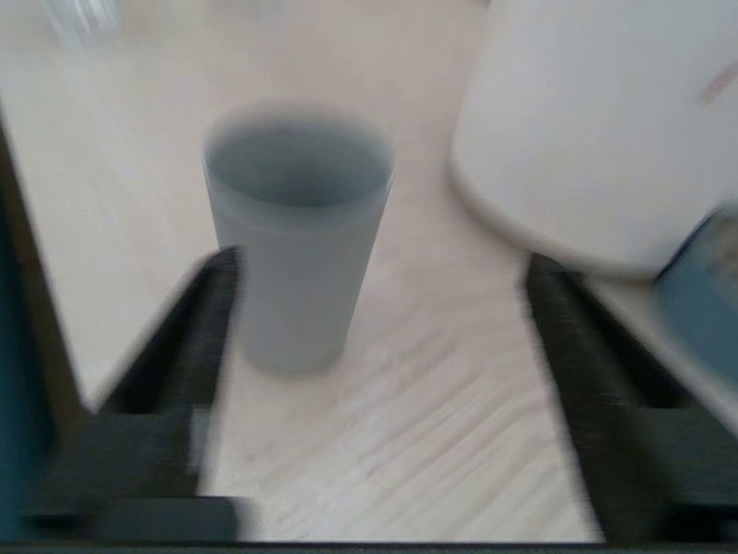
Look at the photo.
### From where the camera stands, is the point at (354, 462) or the cup at (296, 238) closer?
The cup at (296, 238)

### How far does the point at (559, 187) lie from the point of view of this shot (mm)?
Roughly 322mm

### If I drew a straight line from the cup at (296, 238) to the point at (610, 448), how long would it be (mm)?
Roughly 133mm

### In the actual world, the point at (571, 190) is how far from the point at (549, 207) (mm)?
Roughly 19mm

### Is the point at (610, 448) or the point at (18, 365) the nearer one?
The point at (610, 448)

### Work out how far the point at (571, 190) is from the camera's viewpoint. Give it in mm.
Roughly 319mm

### Can you estimate how far the point at (18, 365) is from the point at (559, 187) (mm)?
Roughly 616mm

### depth from camera for the point at (706, 98)
Give it in mm.
Roughly 265mm

